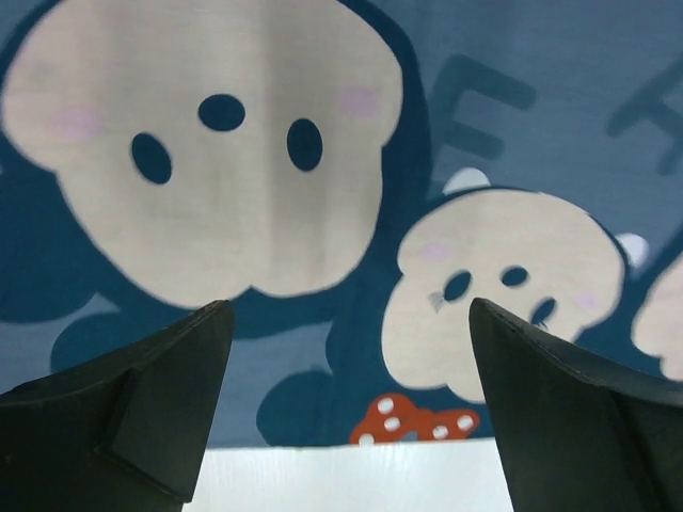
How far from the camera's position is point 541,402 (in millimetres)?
93

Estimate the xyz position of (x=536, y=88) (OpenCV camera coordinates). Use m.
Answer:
(0.074, -0.066, 0.162)

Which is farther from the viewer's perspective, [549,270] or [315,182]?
[549,270]

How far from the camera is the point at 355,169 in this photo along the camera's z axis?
0.551 feet

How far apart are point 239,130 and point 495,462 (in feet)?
0.904

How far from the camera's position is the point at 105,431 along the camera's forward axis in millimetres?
74

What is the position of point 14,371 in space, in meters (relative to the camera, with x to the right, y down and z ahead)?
(-0.156, 0.054, 0.193)

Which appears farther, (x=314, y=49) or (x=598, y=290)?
(x=598, y=290)

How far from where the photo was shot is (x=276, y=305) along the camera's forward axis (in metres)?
0.197

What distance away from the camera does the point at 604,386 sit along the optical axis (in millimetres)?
73

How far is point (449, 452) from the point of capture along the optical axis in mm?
277

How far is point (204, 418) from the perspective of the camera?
0.122m

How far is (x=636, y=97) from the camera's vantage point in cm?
17.1

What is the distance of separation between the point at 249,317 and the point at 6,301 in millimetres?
101

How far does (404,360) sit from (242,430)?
10.1 cm

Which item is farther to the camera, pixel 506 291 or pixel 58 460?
pixel 506 291

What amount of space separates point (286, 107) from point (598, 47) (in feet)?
0.398

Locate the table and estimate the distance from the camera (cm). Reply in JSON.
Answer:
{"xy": [352, 480], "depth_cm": 27.7}
